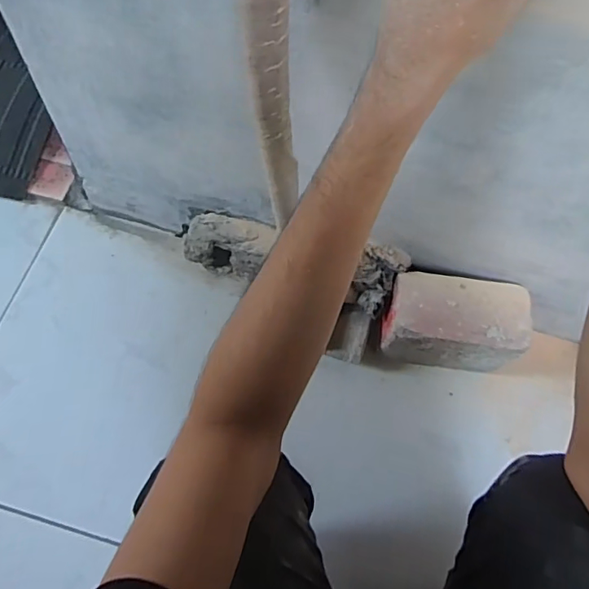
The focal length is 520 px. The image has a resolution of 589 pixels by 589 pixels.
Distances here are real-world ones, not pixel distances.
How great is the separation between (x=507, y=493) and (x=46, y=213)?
0.85 metres

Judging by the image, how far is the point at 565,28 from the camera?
45.2 centimetres

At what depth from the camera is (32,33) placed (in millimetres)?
606

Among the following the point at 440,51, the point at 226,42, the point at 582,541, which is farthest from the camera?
the point at 226,42

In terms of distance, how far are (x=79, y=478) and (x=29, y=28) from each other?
60.9 centimetres

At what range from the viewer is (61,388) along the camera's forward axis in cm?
81.1

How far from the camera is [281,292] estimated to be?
0.32 m

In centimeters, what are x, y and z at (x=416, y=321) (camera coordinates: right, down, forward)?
(17.4, 3.8, 74.5)

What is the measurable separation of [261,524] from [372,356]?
1.602 ft

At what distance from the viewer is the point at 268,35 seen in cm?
45.9

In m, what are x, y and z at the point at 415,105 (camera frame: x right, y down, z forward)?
(0.058, -0.092, 0.252)

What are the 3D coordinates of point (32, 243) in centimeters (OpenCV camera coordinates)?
(-46.4, -9.1, 91.4)

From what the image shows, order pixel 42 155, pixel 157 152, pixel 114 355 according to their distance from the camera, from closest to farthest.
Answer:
pixel 157 152 → pixel 114 355 → pixel 42 155

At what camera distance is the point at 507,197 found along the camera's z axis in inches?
24.89

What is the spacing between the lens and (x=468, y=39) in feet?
0.76

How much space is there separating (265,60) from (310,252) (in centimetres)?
26.1

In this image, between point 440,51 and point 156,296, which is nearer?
point 440,51

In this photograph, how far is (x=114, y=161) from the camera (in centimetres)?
79.9

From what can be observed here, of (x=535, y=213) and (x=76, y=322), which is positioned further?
(x=76, y=322)

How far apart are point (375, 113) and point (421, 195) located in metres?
0.52

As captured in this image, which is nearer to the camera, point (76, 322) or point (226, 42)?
point (226, 42)

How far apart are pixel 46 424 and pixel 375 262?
1.824ft

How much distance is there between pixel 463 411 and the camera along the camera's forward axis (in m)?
0.86
